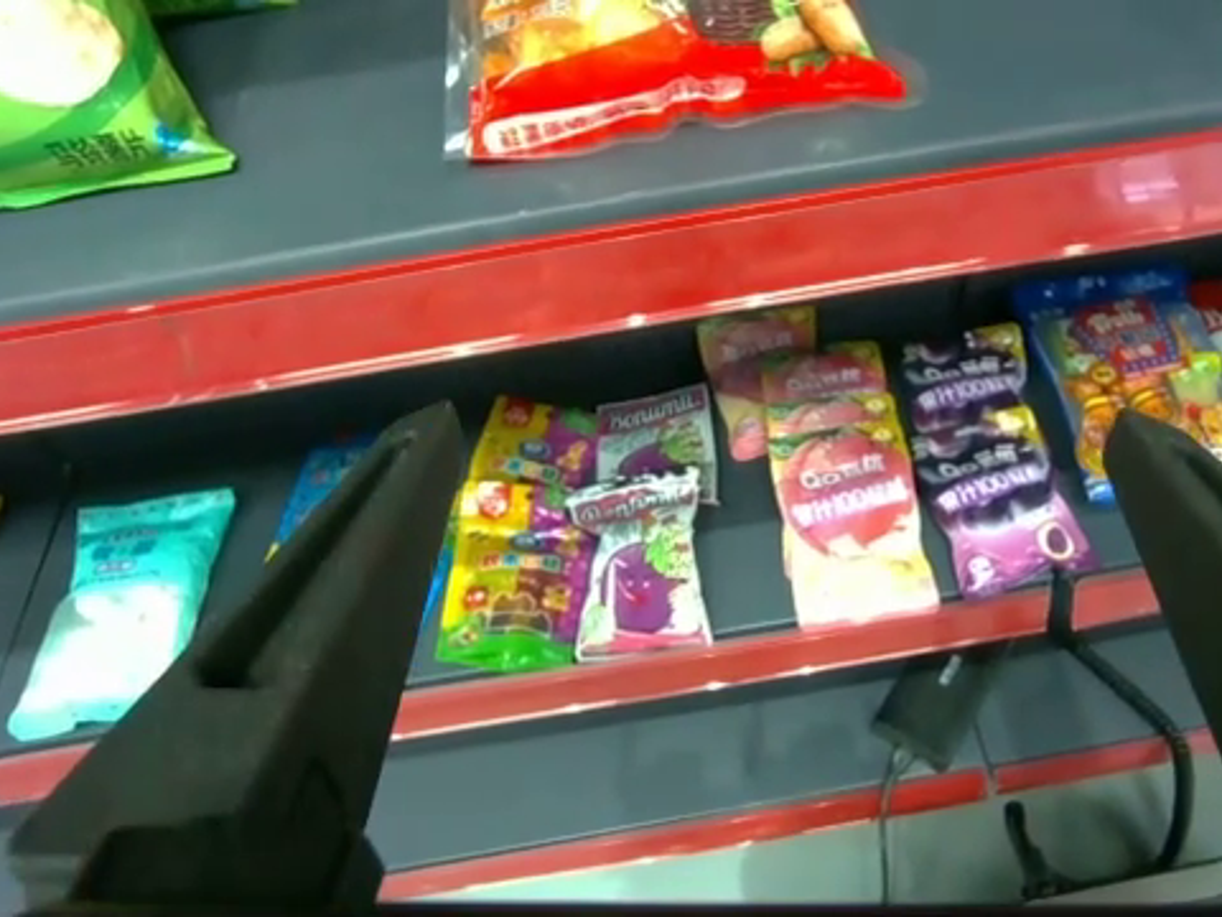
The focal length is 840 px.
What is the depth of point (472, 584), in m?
0.681
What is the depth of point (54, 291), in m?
0.321
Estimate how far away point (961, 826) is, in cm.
100.2
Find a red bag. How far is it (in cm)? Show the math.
Position in the image: (602, 67)
Edges: (474, 80), (902, 80)
Size in pixels = 902 - 474 = 428 px
Actual size ≈ 17.3 cm
Depth = focal length × actual size / size in pixels = 840 × 17.3 / 428 = 34.0 cm
